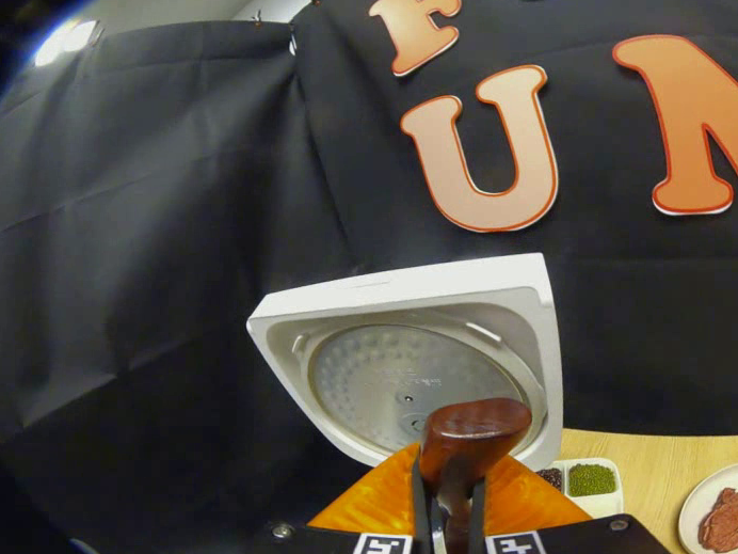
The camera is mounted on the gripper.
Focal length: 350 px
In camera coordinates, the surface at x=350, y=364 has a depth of 23.1cm.
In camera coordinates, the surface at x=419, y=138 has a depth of 59.4cm.
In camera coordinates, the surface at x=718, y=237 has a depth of 27.2cm.
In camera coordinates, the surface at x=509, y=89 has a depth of 42.1cm.
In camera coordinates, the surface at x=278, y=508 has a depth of 77.7cm.
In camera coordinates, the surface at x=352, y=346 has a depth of 22.1cm.
